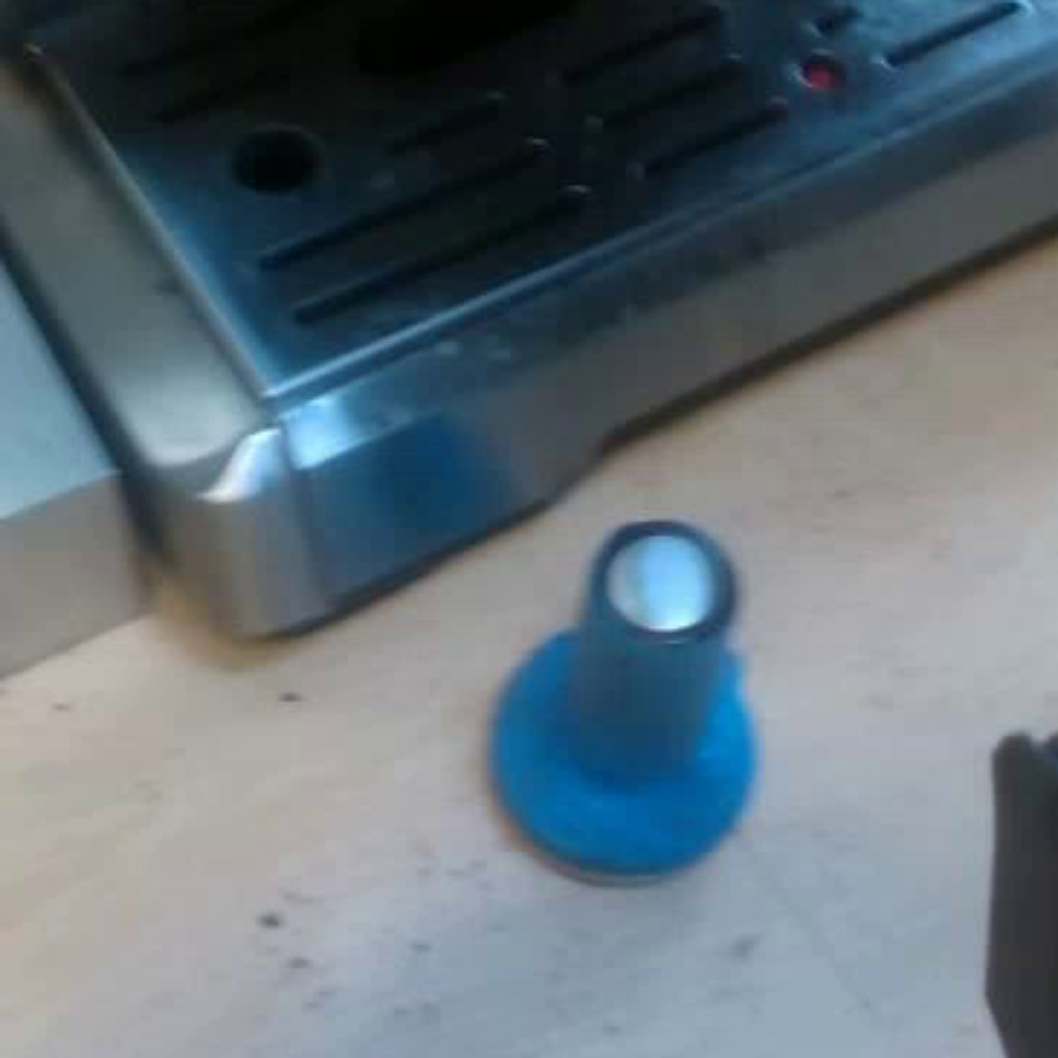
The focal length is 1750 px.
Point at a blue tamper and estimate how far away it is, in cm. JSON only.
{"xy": [624, 711], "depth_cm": 29.8}
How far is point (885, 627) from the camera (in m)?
0.362
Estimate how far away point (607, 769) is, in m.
0.315
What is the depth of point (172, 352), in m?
0.332
